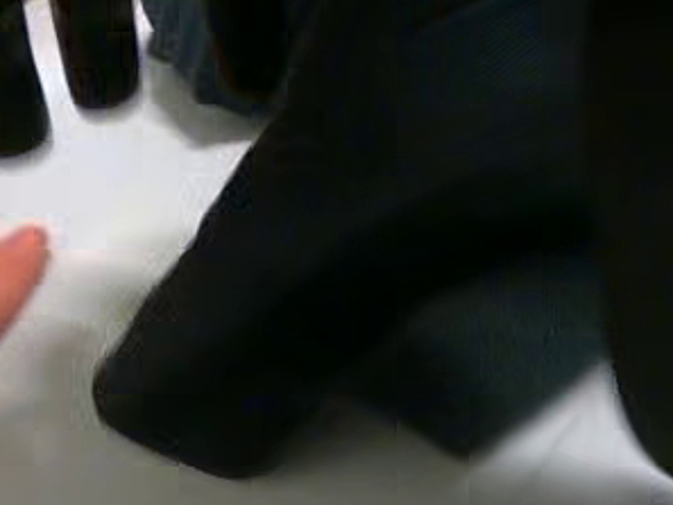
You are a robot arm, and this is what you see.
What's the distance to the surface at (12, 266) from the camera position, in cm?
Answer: 22.4 centimeters
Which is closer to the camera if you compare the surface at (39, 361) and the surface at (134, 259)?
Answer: the surface at (39, 361)
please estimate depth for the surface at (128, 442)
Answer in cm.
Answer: 15.8 centimeters
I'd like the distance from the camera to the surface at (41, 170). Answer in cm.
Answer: 29.5 centimeters
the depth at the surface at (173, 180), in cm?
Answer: 25.5 centimeters
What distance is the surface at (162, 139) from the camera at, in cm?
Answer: 28.6 centimeters
